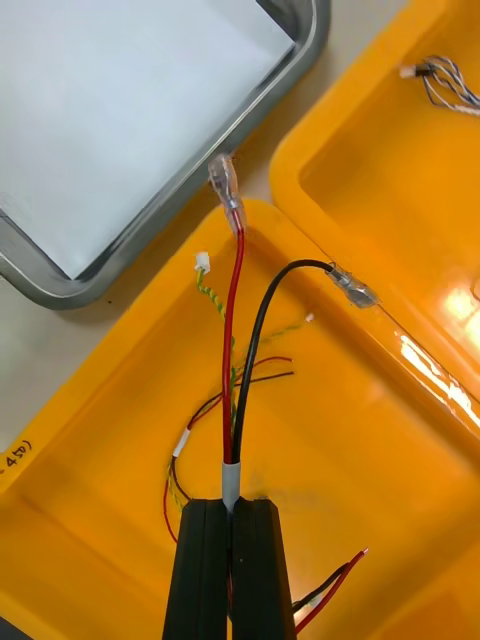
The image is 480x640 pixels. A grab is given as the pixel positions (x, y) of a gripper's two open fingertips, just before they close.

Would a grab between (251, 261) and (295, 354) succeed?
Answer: No

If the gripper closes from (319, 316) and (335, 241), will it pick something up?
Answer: Yes

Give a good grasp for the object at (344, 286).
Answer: [[309, 308], [339, 243]]

